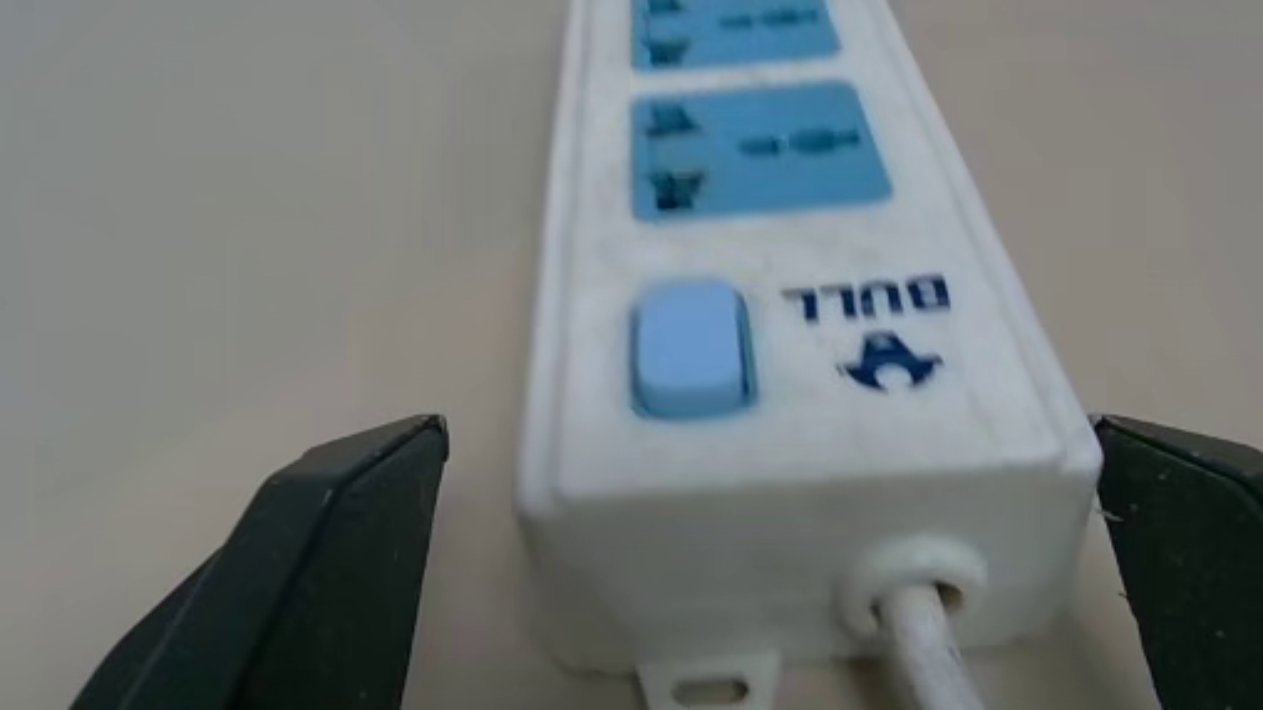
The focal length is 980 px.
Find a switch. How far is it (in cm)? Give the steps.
Pixel: (688, 323)
Opposite edges: (632, 355), (748, 343)
Size in pixels = sqrt((748 - 632)**2 + (355 - 343)**2) = 117 px
Actual size ~ 1.2 cm
Depth = focal length * actual size / size in pixels = 980 * 1.2 / 117 = 10.1 cm
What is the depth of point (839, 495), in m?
0.09
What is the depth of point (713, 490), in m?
0.09
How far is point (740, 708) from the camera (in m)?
0.10
